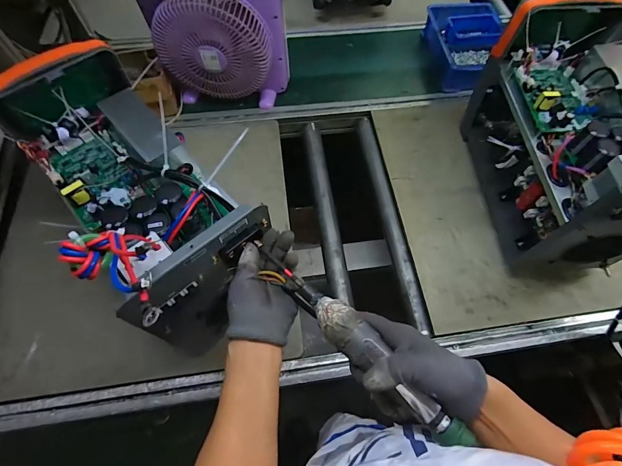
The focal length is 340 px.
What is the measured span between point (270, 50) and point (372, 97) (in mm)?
317

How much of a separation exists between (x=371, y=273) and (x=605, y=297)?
468mm

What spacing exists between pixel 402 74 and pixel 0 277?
1.11 meters

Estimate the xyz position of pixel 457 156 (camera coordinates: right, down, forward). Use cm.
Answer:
(37.1, -19.4, 84.9)

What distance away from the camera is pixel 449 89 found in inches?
37.44

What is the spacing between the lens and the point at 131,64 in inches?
34.36

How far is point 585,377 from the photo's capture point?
982mm

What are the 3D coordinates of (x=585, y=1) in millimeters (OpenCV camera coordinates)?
(482, -406, 573)

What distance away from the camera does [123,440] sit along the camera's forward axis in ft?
3.98

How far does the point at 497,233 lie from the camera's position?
2.452 feet

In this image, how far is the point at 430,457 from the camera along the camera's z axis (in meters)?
0.25

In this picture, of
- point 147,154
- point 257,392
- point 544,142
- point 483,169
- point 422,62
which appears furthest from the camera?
point 422,62

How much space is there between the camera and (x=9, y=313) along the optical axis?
2.240 feet

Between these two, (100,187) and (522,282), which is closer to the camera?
(100,187)

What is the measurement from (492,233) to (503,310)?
17.2 cm

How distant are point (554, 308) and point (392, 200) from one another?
1.290 feet

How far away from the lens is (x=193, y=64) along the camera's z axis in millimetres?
808

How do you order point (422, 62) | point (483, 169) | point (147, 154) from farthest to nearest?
point (422, 62) → point (483, 169) → point (147, 154)

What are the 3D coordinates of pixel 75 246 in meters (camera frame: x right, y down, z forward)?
(-0.211, 0.012, 0.319)

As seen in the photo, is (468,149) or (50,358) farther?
(468,149)

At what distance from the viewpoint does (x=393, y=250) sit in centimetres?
76.7

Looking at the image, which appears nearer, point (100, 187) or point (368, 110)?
point (100, 187)

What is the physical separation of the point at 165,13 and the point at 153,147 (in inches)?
15.77
